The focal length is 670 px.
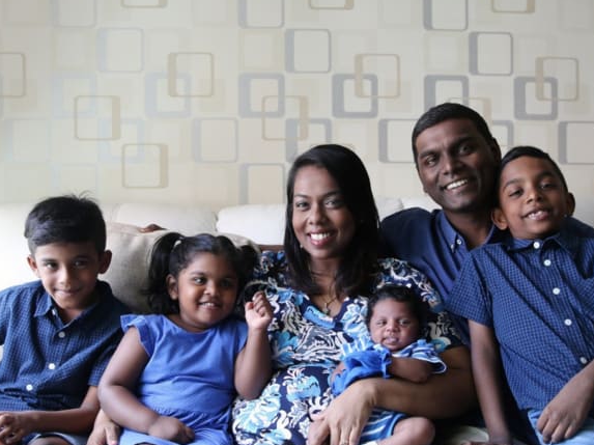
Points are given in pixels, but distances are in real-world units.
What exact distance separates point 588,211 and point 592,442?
1.06 metres

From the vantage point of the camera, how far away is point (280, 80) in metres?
2.51

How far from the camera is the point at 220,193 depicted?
2491mm

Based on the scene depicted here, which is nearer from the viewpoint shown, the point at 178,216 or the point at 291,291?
the point at 291,291

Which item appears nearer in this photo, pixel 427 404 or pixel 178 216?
pixel 427 404

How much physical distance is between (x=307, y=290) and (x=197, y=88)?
1.16 meters

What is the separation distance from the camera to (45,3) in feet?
7.88

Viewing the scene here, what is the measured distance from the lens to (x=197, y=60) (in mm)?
2465

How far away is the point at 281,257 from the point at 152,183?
93 centimetres

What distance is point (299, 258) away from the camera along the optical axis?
163 centimetres

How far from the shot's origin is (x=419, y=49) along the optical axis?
101 inches

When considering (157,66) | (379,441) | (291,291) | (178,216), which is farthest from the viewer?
(157,66)

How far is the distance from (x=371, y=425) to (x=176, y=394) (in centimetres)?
43

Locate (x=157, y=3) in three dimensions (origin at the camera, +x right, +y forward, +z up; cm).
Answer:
(-51, 245, 80)

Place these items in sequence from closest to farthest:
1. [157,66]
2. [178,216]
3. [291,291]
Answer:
[291,291] → [178,216] → [157,66]

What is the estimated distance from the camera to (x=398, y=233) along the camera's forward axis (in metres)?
1.77

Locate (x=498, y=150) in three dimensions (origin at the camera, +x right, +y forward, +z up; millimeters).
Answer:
(521, 1777, 185)

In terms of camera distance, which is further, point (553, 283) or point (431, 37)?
point (431, 37)

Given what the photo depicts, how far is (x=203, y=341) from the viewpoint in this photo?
1.51 m

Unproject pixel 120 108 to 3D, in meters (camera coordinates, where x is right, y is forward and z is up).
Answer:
(-0.65, 2.43, 0.42)

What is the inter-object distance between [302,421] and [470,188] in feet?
2.28

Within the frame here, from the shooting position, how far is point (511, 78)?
8.58ft

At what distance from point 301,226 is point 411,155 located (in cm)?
110
